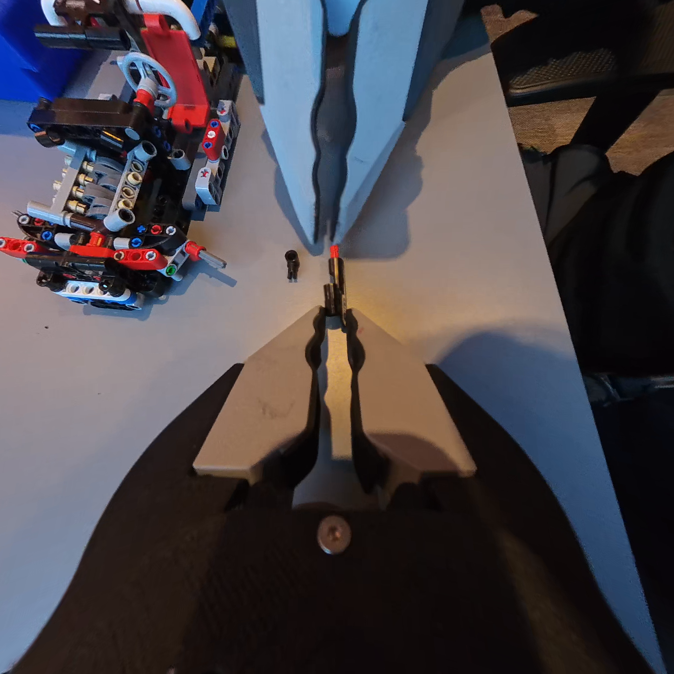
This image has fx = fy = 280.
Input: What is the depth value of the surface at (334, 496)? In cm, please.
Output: Roughly 13.5 cm
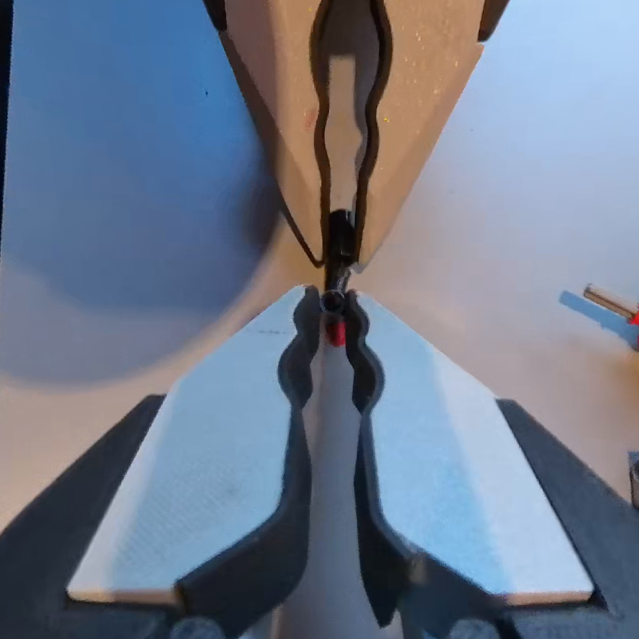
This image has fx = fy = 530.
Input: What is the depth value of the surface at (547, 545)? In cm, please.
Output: Roughly 6.8 cm
